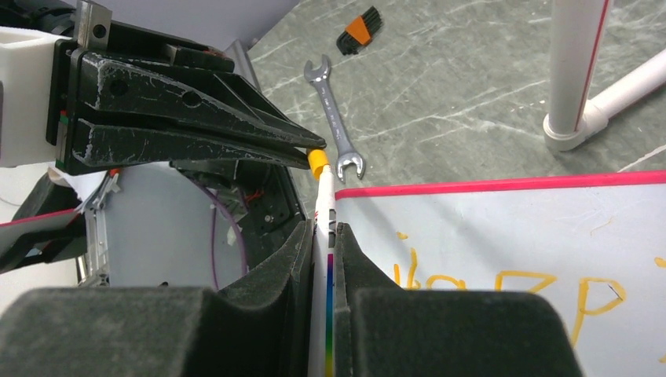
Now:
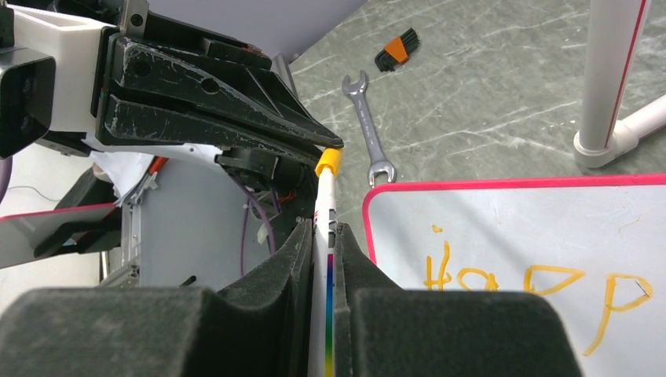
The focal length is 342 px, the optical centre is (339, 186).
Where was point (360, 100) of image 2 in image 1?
[323, 87]
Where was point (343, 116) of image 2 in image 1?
[307, 105]
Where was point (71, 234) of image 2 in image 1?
[32, 245]
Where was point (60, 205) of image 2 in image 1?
[18, 213]
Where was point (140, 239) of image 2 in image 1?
[107, 246]
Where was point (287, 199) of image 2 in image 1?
[255, 197]
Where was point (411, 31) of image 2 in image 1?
[373, 9]
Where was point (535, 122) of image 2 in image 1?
[504, 104]
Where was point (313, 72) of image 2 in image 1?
[273, 59]
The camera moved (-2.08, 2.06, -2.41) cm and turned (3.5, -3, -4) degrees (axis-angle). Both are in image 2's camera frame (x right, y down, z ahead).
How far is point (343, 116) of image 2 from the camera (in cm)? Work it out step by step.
In image 1: (307, 105)
Lens distortion: small
With the camera's turn undone = (307, 105) rotated by (-3.5, 3, 4) degrees = (330, 126)
Parallax in x = 330 - 343 = -13 px
Pixels from centre = 330 - 339 = -9 px
Depth = (focal length · move right - pixels from centre · move ahead) / parallax = (342 · (-2.08) - (-9) · (-2.41)) / (-13) = (-711.36 - 21.69) / (-13) = -733.05 / (-13) = 56.4 cm
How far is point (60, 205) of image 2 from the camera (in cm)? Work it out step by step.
In image 1: (18, 213)
Lens distortion: small
With the camera's turn undone = (18, 213) rotated by (-3.5, 3, 4) degrees = (47, 211)
Parallax in x = 47 - 60 = -13 px
Pixels from centre = 47 - 339 = -292 px
Depth = (focal length · move right - pixels from centre · move ahead) / parallax = (342 · (-2.08) - (-292) · (-2.41)) / (-13) = (-711.36 - 703.72) / (-13) = -1415.08 / (-13) = 108.9 cm
